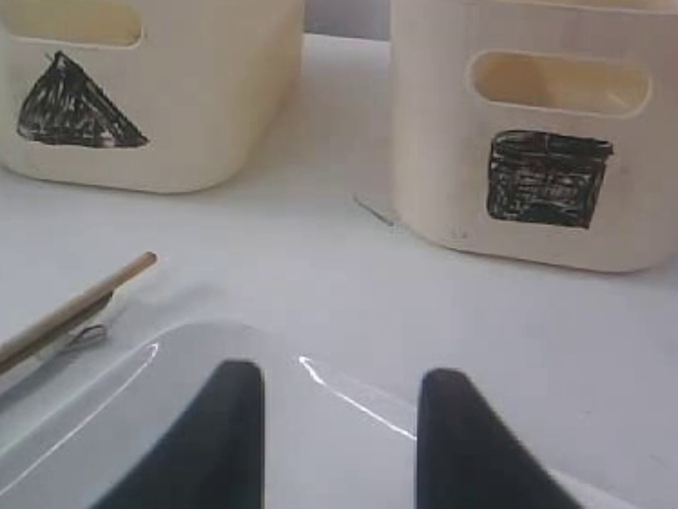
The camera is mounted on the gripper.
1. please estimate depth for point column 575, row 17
That's 13.4 in.
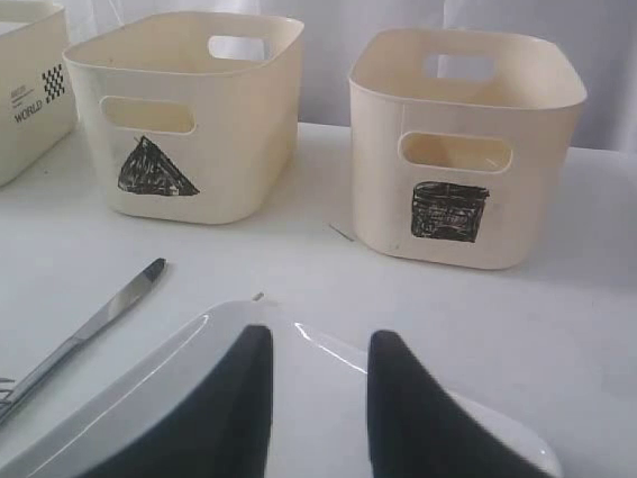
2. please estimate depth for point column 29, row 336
That's 14.6 in.
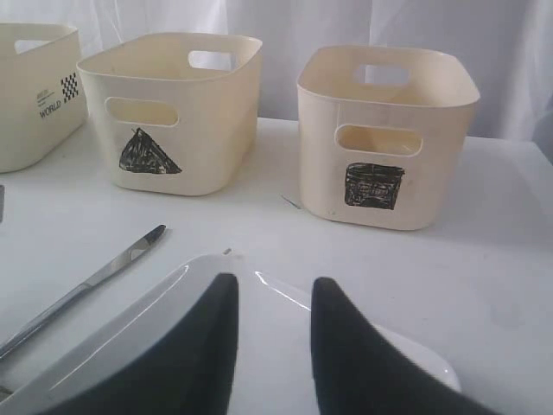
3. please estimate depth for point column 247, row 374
That's 11.4 in.
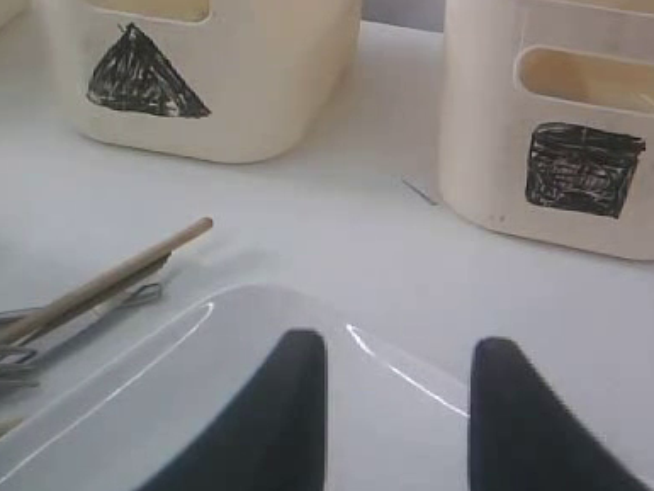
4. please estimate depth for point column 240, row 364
That's 14.2 in.
